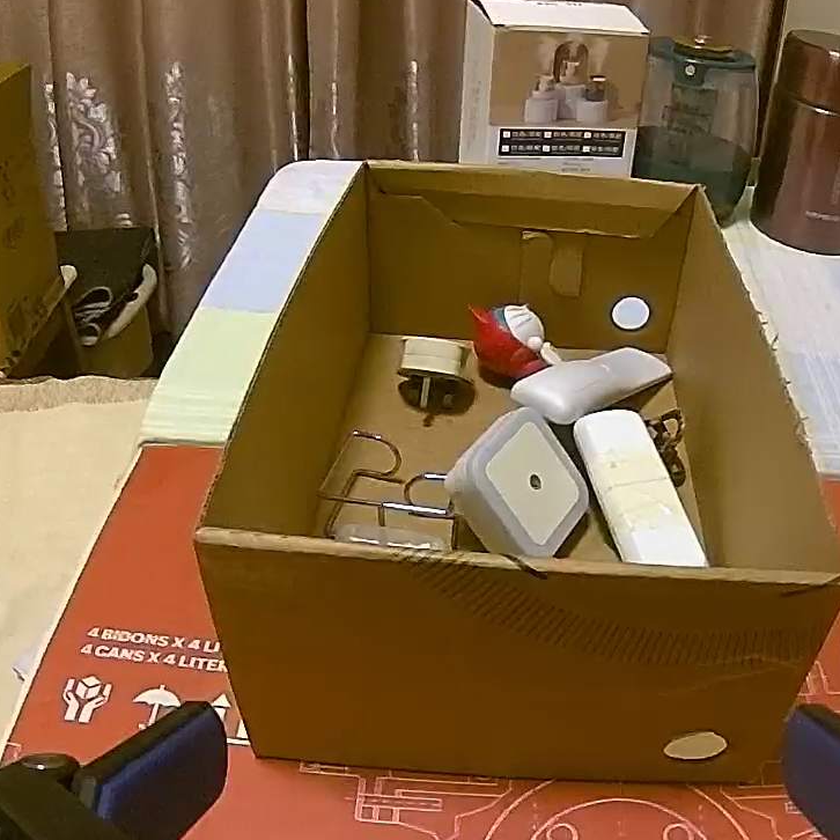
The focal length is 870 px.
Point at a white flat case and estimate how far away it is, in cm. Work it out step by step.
Location: (638, 501)
Opposite edges: (601, 511), (670, 480)
Size in pixels = sqrt((670 - 601)^2 + (511 - 480)^2) = 76 px
True size: about 3.9 cm
Distance = focal length * true size / size in pixels = 870 * 3.9 / 76 = 44.6 cm
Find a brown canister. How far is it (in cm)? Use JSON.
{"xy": [829, 137], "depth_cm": 68.0}
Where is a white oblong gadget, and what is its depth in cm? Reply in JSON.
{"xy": [594, 378], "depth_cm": 48.9}
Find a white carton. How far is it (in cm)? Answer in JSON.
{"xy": [550, 83], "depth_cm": 65.0}
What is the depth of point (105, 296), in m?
1.478
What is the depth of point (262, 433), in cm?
33.6
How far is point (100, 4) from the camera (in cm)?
134.9
